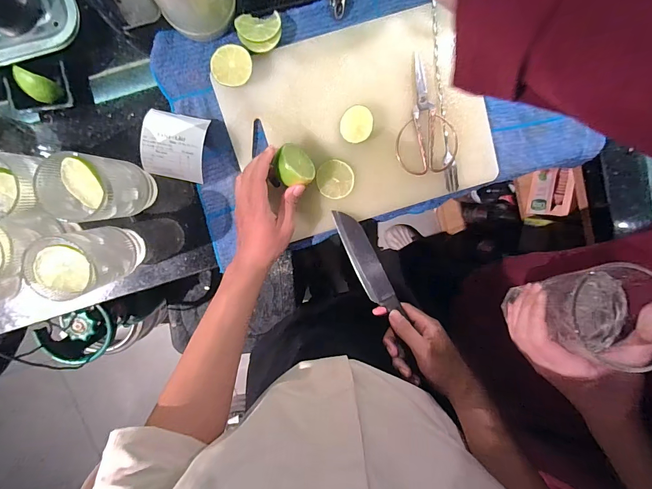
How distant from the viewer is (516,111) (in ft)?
1.53

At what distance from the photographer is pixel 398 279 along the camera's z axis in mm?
1251

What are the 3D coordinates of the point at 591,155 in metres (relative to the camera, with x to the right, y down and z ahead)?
(0.383, -0.128, 0.487)

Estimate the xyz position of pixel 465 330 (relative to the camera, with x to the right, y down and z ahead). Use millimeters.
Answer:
(267, 165, 650)

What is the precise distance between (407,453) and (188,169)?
1.305 feet

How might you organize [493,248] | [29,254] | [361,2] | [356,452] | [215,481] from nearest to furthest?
1. [215,481]
2. [356,452]
3. [29,254]
4. [361,2]
5. [493,248]

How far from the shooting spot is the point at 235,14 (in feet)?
1.39

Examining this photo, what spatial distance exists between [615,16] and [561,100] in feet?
0.22

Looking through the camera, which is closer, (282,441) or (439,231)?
(282,441)

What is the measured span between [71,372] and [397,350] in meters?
1.32

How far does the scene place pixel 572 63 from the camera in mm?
221

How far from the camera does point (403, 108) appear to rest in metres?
0.45

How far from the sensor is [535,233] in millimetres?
728

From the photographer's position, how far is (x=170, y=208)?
51.1 centimetres

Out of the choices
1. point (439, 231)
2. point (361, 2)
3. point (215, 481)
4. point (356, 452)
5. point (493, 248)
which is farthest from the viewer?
point (439, 231)

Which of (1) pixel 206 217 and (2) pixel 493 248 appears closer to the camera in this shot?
(1) pixel 206 217

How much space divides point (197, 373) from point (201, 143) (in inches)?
10.81

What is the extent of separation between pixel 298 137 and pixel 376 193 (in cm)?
13.1

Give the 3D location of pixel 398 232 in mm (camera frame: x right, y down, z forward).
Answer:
(261, -44, 1223)

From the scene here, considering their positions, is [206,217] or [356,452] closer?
[356,452]

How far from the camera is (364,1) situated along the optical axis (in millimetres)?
437

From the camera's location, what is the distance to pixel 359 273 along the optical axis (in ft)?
1.51

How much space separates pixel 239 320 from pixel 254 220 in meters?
0.12
